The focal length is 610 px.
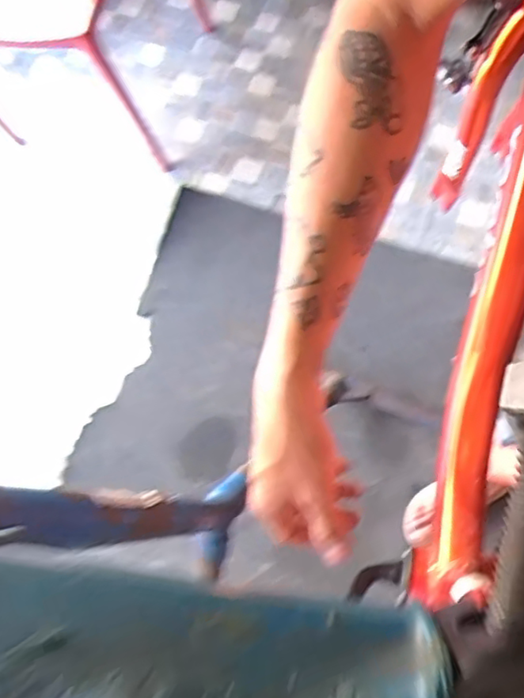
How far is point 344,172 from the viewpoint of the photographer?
0.370 metres

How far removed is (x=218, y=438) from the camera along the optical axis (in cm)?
141.5

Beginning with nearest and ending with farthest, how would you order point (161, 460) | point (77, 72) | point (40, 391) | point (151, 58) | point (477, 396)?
point (477, 396) < point (161, 460) < point (77, 72) < point (151, 58) < point (40, 391)

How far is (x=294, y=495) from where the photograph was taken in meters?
0.433

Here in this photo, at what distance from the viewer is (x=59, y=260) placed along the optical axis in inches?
79.67

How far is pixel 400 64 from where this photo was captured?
34.2cm

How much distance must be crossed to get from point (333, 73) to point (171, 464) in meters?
1.208

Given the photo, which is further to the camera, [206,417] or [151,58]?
[151,58]

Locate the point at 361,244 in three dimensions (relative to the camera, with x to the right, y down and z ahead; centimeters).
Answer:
(6.9, -6.9, 39.8)

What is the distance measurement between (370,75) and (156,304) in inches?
50.94

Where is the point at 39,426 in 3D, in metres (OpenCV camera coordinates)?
(-0.725, 0.269, 2.298)

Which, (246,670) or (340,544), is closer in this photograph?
(246,670)

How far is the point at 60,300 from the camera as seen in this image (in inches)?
83.99

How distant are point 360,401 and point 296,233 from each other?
105.1 centimetres

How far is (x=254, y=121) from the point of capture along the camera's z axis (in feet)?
5.598

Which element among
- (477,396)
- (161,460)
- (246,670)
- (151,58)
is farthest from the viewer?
(151,58)

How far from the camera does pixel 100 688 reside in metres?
0.099

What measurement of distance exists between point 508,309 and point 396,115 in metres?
0.145

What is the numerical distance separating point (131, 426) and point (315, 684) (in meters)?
1.400

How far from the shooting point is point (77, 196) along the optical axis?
1886 millimetres

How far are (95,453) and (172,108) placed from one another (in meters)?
0.941

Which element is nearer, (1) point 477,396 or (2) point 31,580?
(2) point 31,580

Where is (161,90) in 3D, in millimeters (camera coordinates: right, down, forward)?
(-246, -694, 1732)
